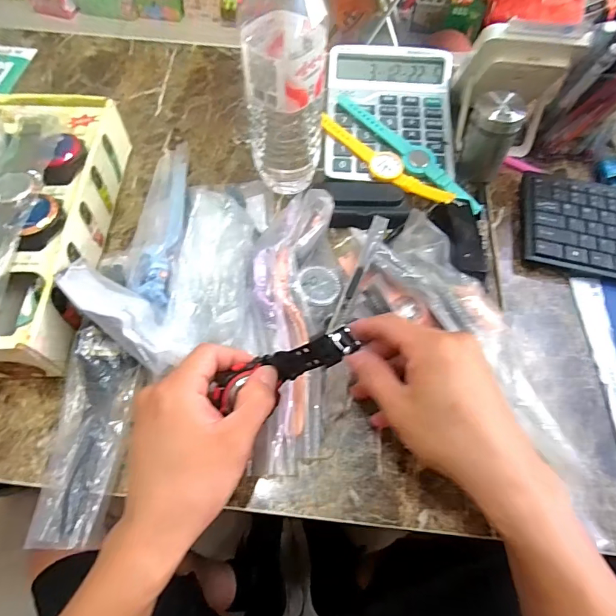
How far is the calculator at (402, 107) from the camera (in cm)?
46.8
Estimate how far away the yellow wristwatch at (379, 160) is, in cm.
43.6
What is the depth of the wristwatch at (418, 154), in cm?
44.3
